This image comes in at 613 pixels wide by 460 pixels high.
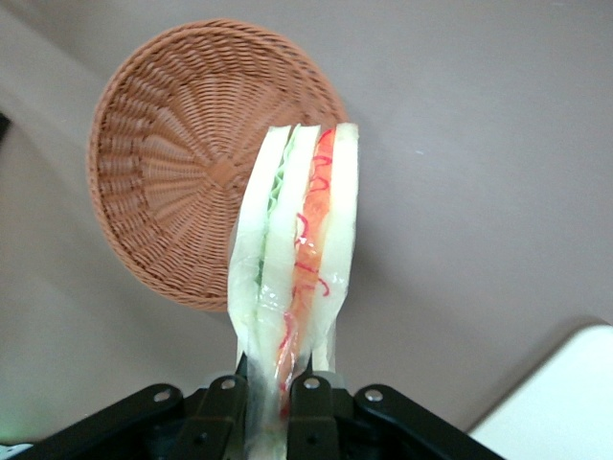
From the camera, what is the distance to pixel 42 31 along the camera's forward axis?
17.83 inches

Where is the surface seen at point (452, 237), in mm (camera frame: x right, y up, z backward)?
(152, -2, -393)

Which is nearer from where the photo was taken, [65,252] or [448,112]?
[448,112]

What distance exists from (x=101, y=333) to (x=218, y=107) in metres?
0.338

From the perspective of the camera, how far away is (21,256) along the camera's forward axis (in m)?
0.503

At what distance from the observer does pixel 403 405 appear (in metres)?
0.104

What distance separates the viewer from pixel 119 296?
0.482 m

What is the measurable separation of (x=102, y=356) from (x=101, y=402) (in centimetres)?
6.8

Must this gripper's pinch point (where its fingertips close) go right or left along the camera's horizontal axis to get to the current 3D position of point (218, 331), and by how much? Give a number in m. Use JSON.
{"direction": "left", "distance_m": 0.100}

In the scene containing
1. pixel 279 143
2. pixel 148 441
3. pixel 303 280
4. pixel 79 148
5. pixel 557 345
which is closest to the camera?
pixel 148 441

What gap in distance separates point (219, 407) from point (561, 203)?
393 mm

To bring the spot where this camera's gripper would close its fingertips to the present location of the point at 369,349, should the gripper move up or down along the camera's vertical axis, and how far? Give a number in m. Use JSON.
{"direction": "down", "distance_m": 0.079}

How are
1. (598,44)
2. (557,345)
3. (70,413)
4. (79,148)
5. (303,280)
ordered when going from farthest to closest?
(70,413) > (79,148) > (557,345) > (598,44) > (303,280)

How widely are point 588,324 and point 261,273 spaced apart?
389mm

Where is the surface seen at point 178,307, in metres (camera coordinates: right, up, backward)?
(-0.165, -0.091, -0.468)

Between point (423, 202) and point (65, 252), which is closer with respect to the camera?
point (423, 202)

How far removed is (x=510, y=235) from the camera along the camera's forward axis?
382mm

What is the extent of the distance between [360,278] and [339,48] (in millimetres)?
248

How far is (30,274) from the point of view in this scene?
50.4cm

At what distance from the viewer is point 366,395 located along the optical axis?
4.27 inches

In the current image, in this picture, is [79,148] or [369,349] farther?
[79,148]

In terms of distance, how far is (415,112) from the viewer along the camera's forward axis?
0.384 m

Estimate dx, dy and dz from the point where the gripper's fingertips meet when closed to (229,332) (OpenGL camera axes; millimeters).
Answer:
(-86, -67, -295)

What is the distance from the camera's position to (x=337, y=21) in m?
0.387

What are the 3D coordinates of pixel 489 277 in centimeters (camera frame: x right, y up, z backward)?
(19.1, -4.5, -39.2)

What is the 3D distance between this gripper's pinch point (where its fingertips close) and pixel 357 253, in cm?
26.2

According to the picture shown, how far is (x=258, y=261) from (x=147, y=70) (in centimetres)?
33.1
